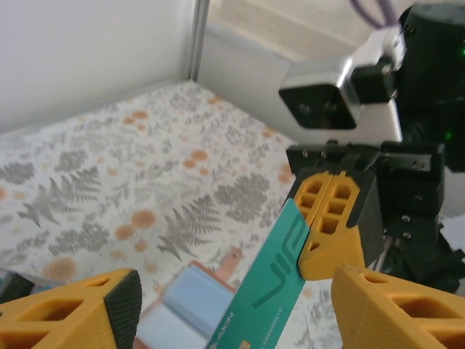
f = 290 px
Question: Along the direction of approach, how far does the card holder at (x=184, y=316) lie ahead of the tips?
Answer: about 7.9 in

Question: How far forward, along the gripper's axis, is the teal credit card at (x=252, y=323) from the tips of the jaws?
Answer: about 1.0 in

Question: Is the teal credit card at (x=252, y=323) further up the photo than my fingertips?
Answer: no

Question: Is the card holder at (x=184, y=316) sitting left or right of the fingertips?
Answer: left

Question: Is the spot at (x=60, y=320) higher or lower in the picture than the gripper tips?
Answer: lower

